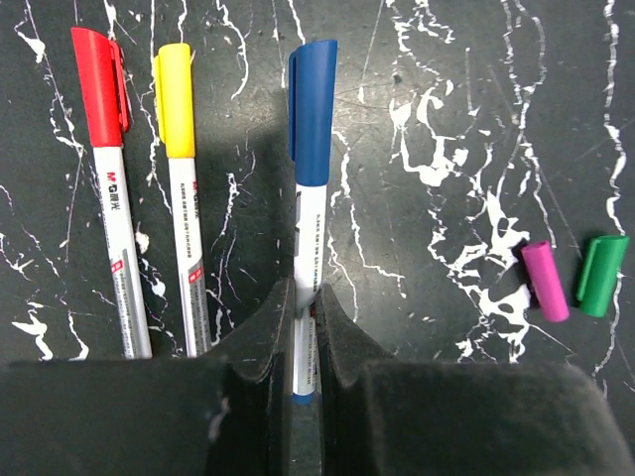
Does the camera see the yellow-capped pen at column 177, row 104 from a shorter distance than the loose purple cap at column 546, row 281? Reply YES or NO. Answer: YES
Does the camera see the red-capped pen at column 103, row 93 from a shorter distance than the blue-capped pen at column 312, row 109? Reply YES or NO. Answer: NO
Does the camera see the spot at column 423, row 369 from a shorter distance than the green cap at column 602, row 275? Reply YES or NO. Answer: YES
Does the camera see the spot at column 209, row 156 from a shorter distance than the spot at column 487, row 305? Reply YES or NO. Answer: YES
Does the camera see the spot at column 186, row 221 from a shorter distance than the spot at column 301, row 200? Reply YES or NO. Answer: NO
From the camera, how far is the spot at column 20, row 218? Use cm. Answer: approximately 15.8 cm
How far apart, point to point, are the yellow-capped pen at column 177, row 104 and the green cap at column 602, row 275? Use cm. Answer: approximately 21.0 cm
